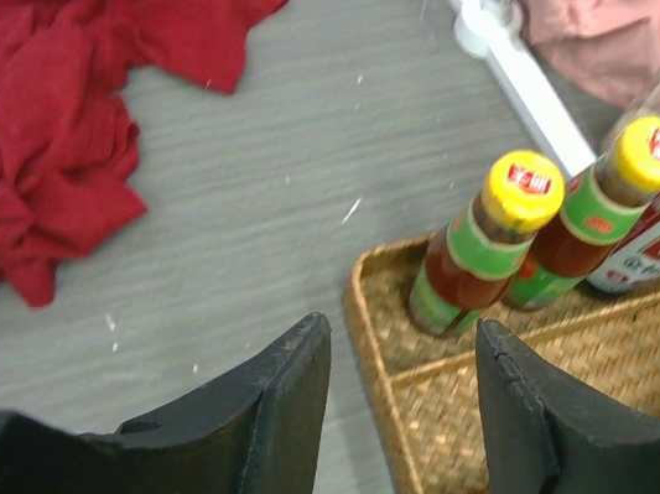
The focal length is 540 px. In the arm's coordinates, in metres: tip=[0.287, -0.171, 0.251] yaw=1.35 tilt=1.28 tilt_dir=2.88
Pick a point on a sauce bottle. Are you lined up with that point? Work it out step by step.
Sauce bottle: at (477, 250)
Spot straight below the gripper: (357, 423)
Gap right in the picture ≈ 0.045 m
Gap up in the picture ≈ 0.062 m
Picture right, in the arm's axes = (cos(yaw), sin(yaw)) = (cos(1.35), sin(1.35)) = (0.219, 0.976)
Picture up, in the arm's axes = (-sin(yaw), cos(yaw)) = (-0.976, 0.219)
Move = gap right × picture right + gap up × picture up = 0.045 × (0.219, 0.976) + 0.062 × (-0.976, 0.219) = (-0.051, 0.057) m
Goal = tip + move = (0.287, -0.171) + (-0.051, 0.057) = (0.236, -0.114) m
Length of the move = √((-0.051)² + 0.057²) = 0.076 m
Lined up (within 0.02 m)? 0.076 ≥ 0.02, so no
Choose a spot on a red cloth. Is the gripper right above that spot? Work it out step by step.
Red cloth: at (10, 128)
Spot straight below the gripper: (357, 423)
Gap right in the picture ≈ -0.238 m
Gap up in the picture ≈ 0.173 m
Picture right, in the arm's axes = (cos(yaw), sin(yaw)) = (cos(1.35), sin(1.35)) = (0.219, 0.976)
Picture up, in the arm's axes = (-sin(yaw), cos(yaw)) = (-0.976, 0.219)
Move = gap right × picture right + gap up × picture up = -0.238 × (0.219, 0.976) + 0.173 × (-0.976, 0.219) = (-0.221, -0.194) m
Goal = tip + move = (0.287, -0.171) + (-0.221, -0.194) = (0.066, -0.365) m
Length of the move = √((-0.221)² + (-0.194)²) = 0.294 m
Lined up (within 0.02 m)? 0.294 ≥ 0.02, so no
